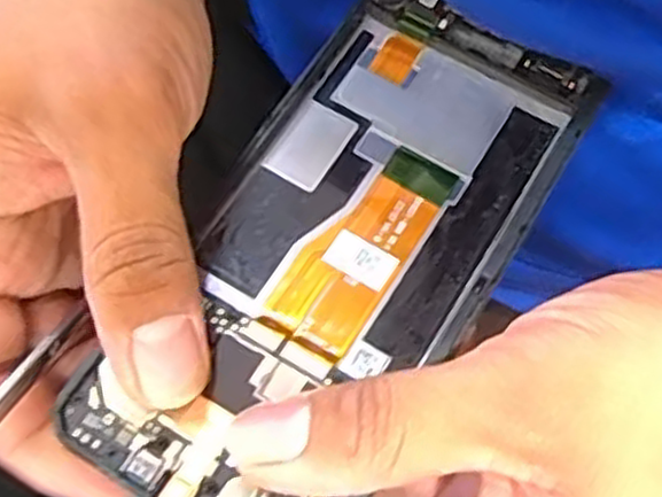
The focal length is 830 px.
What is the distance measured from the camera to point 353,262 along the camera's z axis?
0.684ft

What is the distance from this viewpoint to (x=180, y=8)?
0.193 m

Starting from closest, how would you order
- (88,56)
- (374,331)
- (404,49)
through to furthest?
(88,56) → (374,331) → (404,49)

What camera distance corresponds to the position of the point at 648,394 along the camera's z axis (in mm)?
153

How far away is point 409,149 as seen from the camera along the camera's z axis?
0.221 m

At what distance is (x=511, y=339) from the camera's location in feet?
0.540

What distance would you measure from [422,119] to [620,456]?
10.8cm

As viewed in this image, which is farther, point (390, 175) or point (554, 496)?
point (390, 175)

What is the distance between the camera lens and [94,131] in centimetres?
17.5

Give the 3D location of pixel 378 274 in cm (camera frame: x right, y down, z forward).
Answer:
(1.2, 0.7, 20.7)

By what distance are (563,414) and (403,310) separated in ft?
0.192

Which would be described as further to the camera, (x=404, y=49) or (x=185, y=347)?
(x=404, y=49)

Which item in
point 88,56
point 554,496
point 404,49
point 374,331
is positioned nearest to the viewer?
point 554,496

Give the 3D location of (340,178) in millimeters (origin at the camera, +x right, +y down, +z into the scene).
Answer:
(2, -18, 218)

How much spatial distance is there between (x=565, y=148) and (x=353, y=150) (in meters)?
0.056

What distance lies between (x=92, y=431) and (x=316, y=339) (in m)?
0.055

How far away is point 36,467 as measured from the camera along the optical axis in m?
0.193

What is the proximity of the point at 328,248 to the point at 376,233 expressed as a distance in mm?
13

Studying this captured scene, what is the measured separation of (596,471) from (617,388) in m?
0.016

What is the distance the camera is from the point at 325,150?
8.71 inches

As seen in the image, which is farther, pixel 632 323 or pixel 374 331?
pixel 374 331

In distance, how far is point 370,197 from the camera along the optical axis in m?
0.215

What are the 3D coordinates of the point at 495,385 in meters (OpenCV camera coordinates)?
(0.032, 0.026, 0.159)
